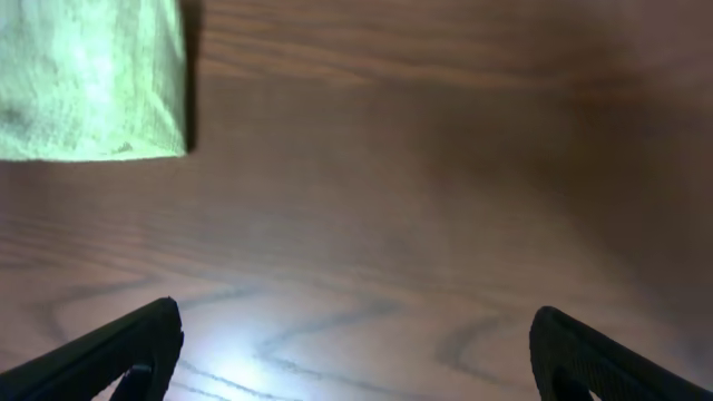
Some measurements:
### Does the end effector need a leftward or rightward shift to align with the cloth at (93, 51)?
Left

### Along the gripper's pointing direction, how far is the fingertip plane from the cloth? A rough figure will do.
24 centimetres

### Going by the picture from the wrist, should the gripper shift up or shift down to point at the cloth?
Up

